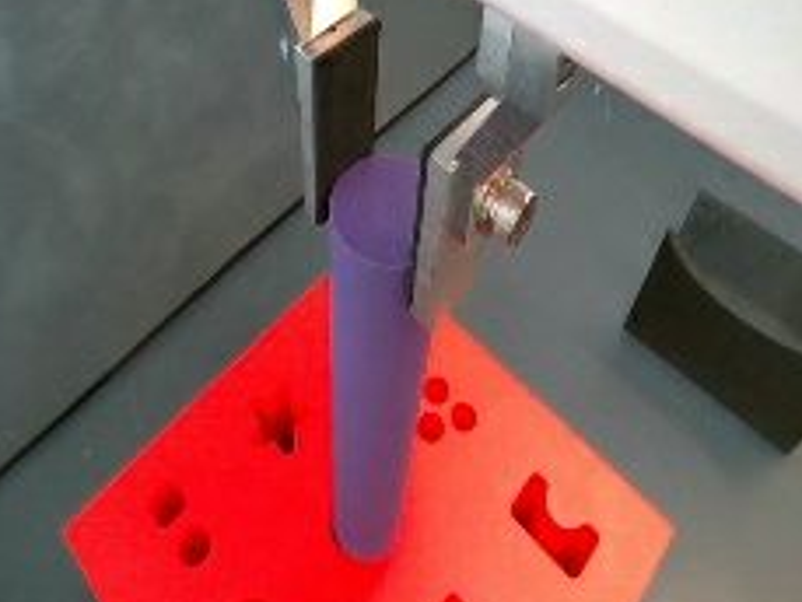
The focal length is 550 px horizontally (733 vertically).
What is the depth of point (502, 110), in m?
0.118
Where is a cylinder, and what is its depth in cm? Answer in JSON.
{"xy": [379, 355], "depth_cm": 17.1}
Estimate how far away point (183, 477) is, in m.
0.302
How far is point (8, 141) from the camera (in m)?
0.350
